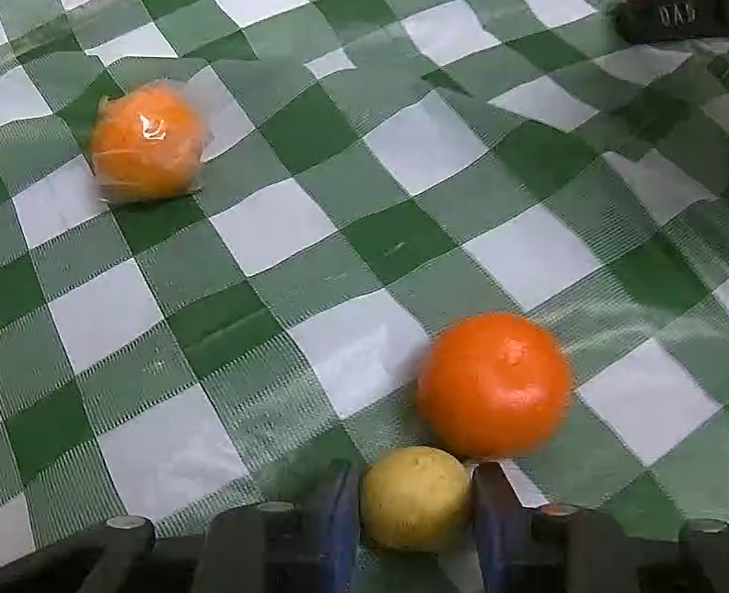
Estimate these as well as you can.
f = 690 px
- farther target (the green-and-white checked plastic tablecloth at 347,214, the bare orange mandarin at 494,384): the green-and-white checked plastic tablecloth
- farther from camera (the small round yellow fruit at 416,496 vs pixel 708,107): pixel 708,107
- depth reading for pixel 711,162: 22.0 centimetres
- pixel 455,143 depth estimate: 23.3 centimetres
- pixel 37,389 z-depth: 18.6 centimetres
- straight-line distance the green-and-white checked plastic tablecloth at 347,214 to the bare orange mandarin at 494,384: 8.5 centimetres
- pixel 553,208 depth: 21.5 centimetres
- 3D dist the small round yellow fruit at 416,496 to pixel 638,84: 19.5 centimetres
